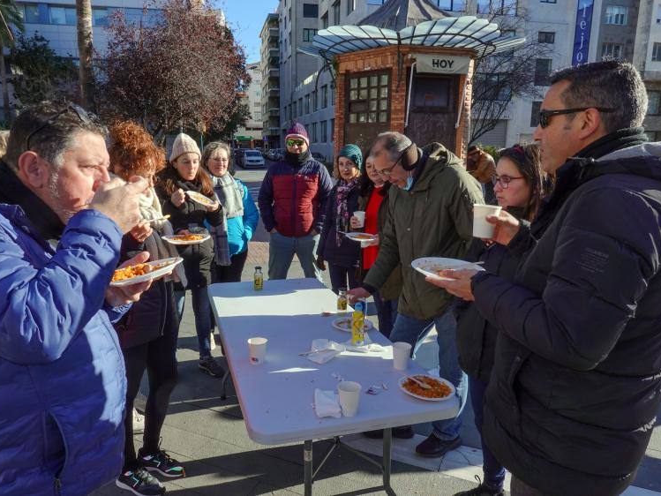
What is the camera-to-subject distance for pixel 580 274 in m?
1.19

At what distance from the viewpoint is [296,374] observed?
7.02ft

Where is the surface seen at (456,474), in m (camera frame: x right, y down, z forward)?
(0.78, 1.41, 2.77)

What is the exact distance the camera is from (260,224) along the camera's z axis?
473 inches

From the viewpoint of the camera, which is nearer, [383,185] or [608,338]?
[608,338]

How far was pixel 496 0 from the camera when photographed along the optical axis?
899 inches

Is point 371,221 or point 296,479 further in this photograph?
point 371,221

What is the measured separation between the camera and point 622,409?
133cm

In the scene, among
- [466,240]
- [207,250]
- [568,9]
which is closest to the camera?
[466,240]

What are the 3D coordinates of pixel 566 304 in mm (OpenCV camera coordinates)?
(641, 155, 1212)

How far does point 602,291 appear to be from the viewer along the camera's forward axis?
1.16 meters

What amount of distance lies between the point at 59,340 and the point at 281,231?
398cm

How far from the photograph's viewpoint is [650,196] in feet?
3.90

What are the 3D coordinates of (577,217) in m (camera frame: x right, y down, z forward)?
(0.69, -0.08, 1.24)

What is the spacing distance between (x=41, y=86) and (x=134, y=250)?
27542 millimetres

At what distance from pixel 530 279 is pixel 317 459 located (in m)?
2.08

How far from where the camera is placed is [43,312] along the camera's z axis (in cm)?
108

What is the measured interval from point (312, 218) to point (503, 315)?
12.5 ft

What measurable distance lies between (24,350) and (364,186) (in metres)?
3.60

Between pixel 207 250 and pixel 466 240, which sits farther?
pixel 207 250

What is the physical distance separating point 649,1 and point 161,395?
136 ft

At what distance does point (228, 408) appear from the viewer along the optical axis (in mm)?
3508

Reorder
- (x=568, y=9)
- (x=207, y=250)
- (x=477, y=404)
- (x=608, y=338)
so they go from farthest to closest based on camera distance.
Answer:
(x=568, y=9)
(x=207, y=250)
(x=477, y=404)
(x=608, y=338)
